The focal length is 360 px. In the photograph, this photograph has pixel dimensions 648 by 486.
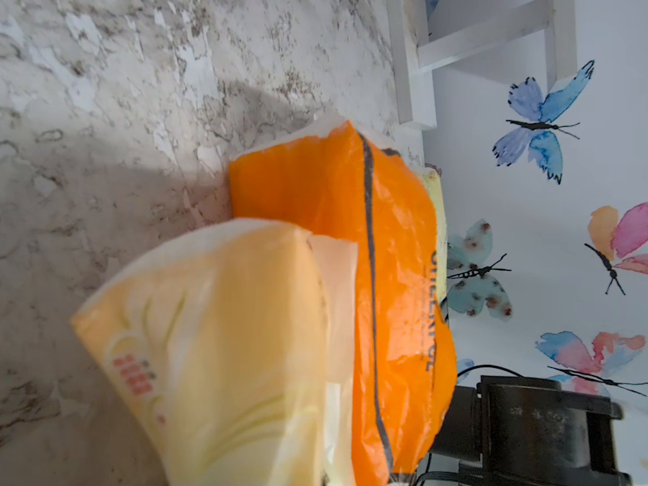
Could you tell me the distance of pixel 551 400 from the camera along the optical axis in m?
0.308

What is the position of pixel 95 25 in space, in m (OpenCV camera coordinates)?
(-0.079, -0.071, 0.118)

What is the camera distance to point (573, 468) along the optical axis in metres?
0.281

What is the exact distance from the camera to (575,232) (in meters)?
0.586

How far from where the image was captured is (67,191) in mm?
103

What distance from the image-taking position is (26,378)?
8.7 centimetres

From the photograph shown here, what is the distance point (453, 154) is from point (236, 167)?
0.533m

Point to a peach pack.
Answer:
(224, 365)

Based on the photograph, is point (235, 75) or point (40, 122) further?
point (235, 75)

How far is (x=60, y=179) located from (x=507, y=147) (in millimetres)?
618

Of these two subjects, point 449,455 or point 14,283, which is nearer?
point 14,283

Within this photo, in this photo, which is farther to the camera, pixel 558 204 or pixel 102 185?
pixel 558 204

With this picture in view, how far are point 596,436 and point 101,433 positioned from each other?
0.331 m

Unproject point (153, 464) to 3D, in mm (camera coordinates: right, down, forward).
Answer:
(-64, 78, 122)

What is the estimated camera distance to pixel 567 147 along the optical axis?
0.578 metres

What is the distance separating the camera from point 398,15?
0.465m

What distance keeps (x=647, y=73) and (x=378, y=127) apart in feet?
1.178

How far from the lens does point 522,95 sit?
589mm
